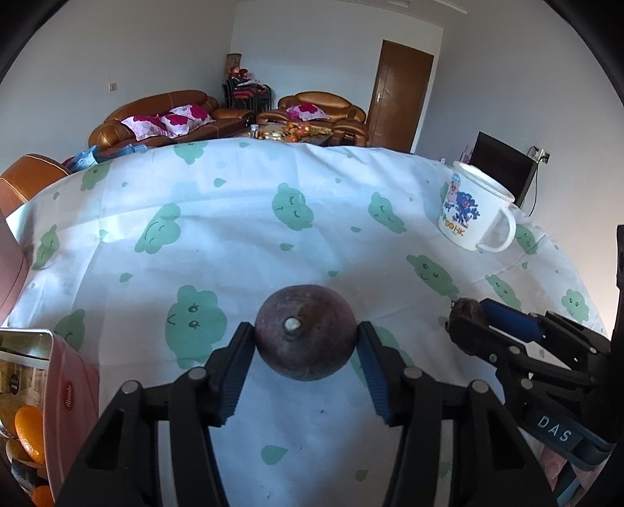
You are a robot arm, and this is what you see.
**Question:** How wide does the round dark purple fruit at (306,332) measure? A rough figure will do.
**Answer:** 5 cm

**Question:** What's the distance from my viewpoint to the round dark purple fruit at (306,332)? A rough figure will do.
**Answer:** 10 cm

